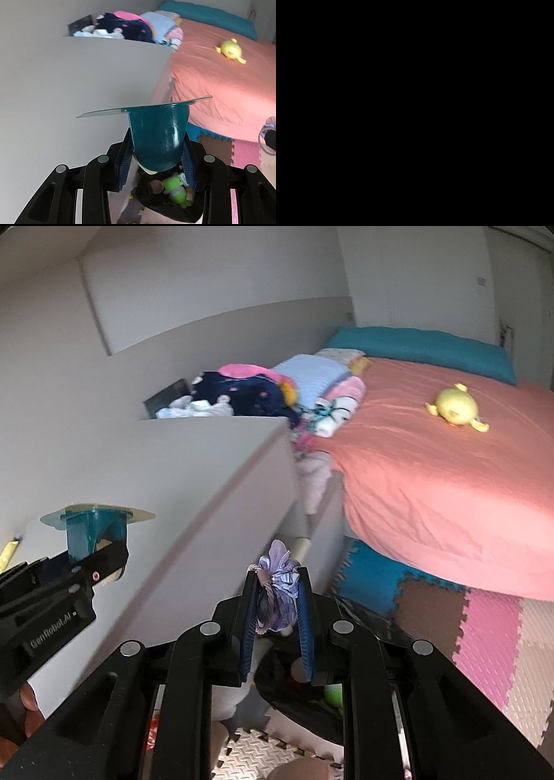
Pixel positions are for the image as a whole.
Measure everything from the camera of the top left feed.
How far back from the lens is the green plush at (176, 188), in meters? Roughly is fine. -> 0.67 m from the camera.
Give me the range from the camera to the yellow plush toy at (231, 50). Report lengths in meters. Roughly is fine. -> 0.80 m, roughly.
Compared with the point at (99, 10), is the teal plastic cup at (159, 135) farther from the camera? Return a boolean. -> false
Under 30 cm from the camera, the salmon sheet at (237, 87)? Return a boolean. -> false
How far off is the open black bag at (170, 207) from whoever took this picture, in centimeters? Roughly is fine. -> That's 52 cm.
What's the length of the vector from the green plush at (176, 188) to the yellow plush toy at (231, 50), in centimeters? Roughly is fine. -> Straight line: 99 cm.
